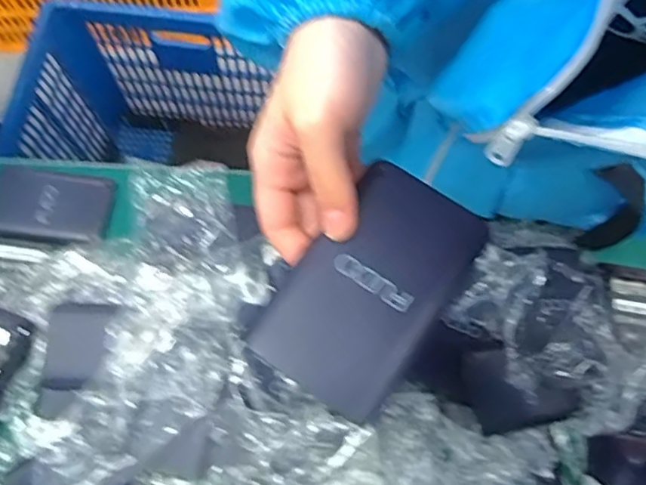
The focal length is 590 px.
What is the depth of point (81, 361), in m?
0.486
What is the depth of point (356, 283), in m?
0.272
